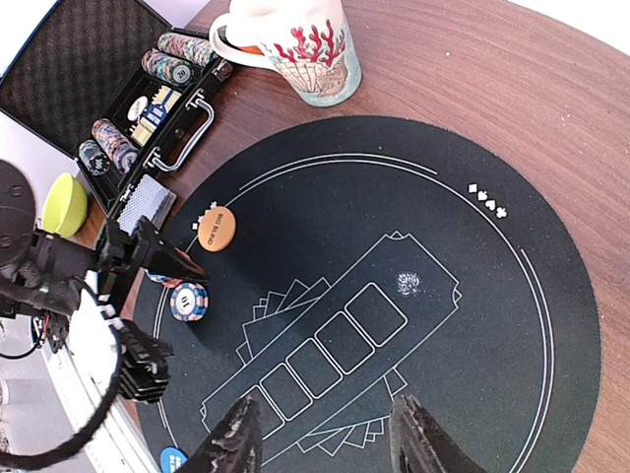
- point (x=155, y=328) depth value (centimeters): 34
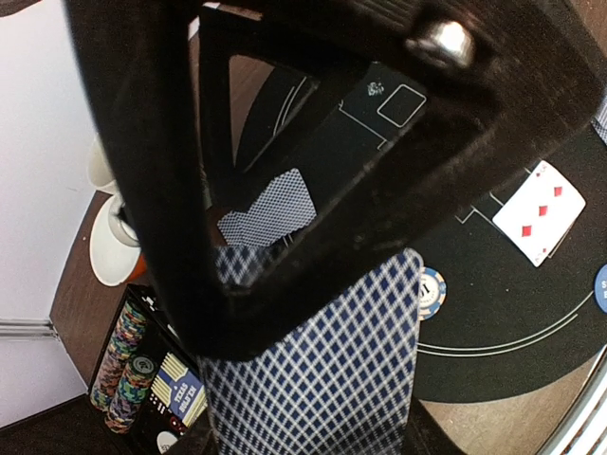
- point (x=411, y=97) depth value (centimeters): 30
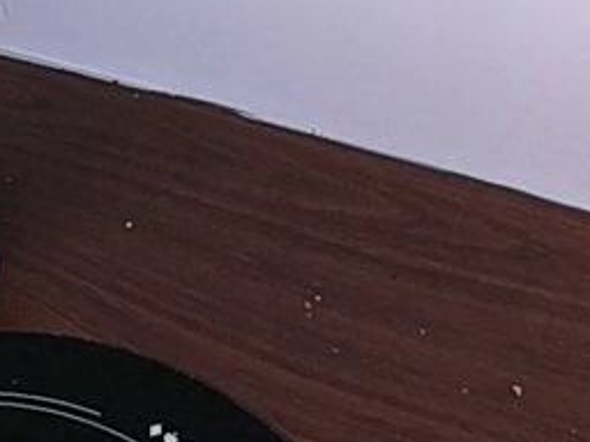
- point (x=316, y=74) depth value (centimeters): 57
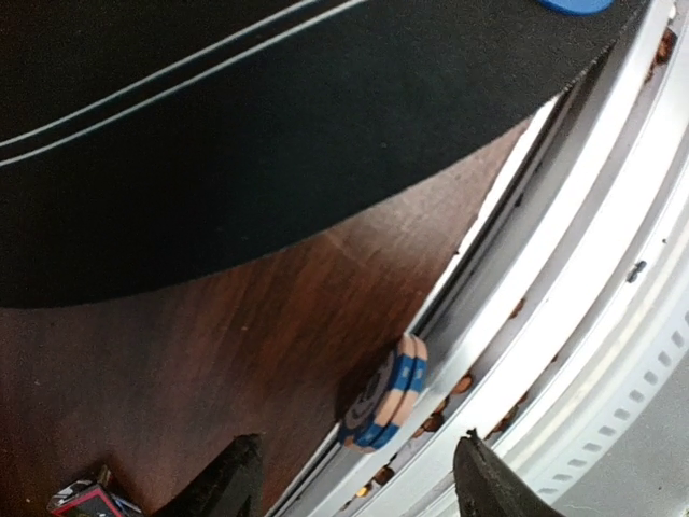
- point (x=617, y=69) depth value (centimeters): 8
